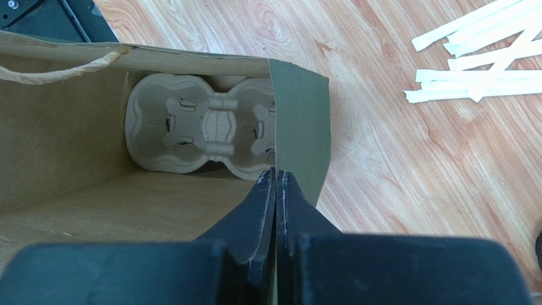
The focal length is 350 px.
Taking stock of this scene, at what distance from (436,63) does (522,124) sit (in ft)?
0.38

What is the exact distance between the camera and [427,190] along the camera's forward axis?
1.319ft

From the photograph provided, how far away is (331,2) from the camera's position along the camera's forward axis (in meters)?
0.40

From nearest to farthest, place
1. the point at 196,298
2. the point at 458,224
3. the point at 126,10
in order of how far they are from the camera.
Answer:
the point at 196,298 < the point at 458,224 < the point at 126,10

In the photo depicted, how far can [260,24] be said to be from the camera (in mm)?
410

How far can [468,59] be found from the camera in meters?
0.38

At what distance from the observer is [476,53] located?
37.8 cm

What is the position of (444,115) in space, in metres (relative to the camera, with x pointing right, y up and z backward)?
(0.196, 0.042, -0.392)

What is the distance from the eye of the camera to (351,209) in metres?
0.41

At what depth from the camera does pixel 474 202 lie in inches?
15.60

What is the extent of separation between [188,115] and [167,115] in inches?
0.93

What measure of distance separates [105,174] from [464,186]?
1.281ft

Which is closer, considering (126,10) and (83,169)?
(83,169)

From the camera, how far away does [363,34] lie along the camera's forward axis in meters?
0.40

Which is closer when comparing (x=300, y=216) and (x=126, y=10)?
(x=300, y=216)

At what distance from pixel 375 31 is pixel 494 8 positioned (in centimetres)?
12.9

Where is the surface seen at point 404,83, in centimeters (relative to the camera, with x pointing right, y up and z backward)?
(15.3, 7.8, -39.4)

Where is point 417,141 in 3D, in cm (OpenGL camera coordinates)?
(16.8, 1.3, -39.8)

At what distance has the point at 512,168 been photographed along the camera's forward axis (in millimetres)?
387

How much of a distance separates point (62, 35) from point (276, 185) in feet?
1.46

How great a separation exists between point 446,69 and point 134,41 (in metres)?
0.37

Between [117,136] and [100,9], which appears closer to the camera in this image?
[117,136]

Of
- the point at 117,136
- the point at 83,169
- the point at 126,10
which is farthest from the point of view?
the point at 126,10
